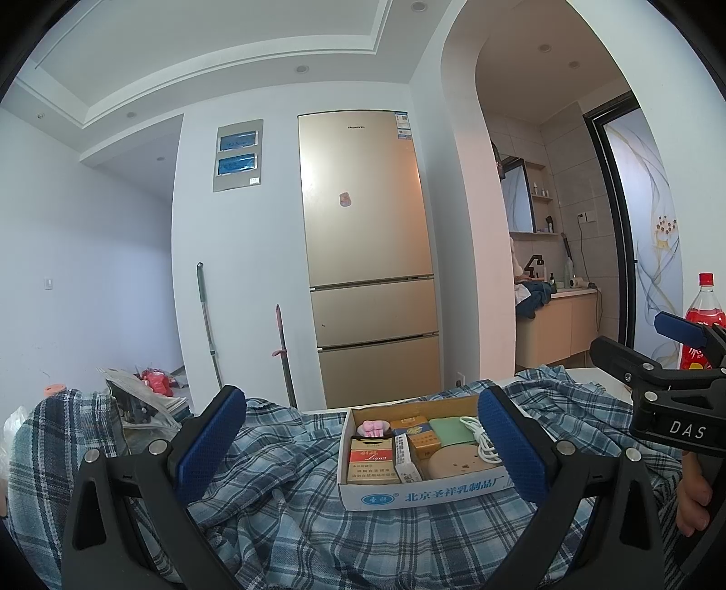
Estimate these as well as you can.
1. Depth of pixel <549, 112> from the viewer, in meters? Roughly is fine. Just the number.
1.51
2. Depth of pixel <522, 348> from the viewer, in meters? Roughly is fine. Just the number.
1.41
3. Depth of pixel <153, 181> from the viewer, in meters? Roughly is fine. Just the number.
2.32
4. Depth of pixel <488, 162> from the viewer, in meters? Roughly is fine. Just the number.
1.25
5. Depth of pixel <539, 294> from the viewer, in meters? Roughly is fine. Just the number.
1.28
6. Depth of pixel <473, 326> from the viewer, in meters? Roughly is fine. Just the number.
1.36
